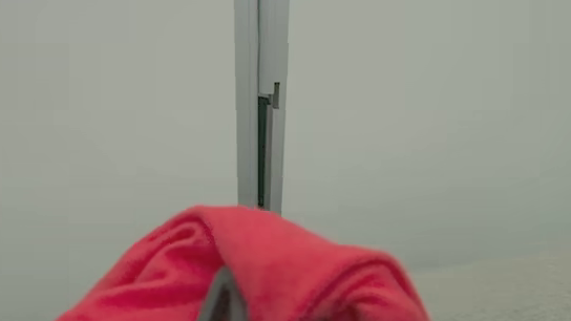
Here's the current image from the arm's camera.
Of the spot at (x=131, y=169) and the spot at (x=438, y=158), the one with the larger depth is the spot at (x=438, y=158).
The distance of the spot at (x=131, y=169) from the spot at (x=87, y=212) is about 82 millimeters.
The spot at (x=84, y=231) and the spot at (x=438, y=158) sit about 540 millimeters from each other.
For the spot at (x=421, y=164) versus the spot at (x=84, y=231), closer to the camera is the spot at (x=84, y=231).
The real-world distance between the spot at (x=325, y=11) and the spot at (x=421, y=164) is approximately 279 millimeters.
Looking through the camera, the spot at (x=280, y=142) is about 735 millimeters away.
